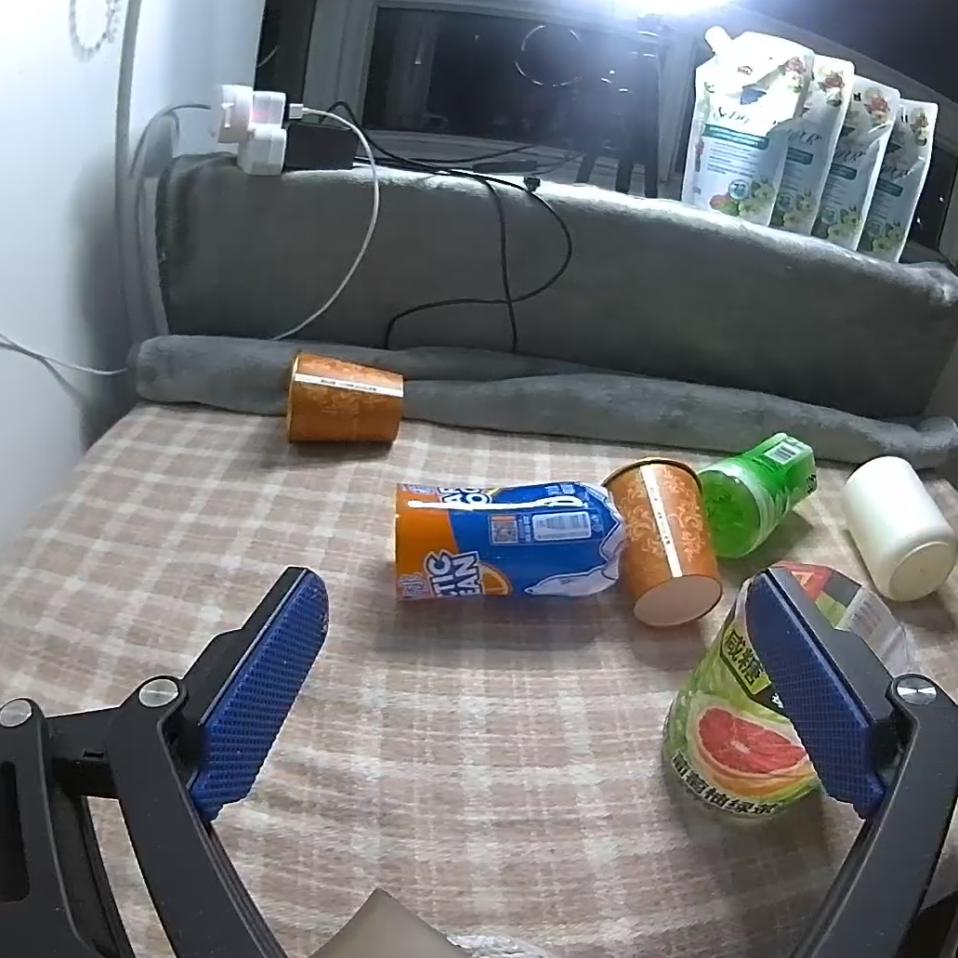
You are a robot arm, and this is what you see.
Input: Pulling the orange paper cup to centre it in the picture: is the trailing edge its left or right side?
(A) left
(B) right
Output: (B)
Input: Sorting detections by x ascending, would the orange paper cup come before or after an object sitting exactly at the image centre?
(A) before
(B) after
Output: (B)
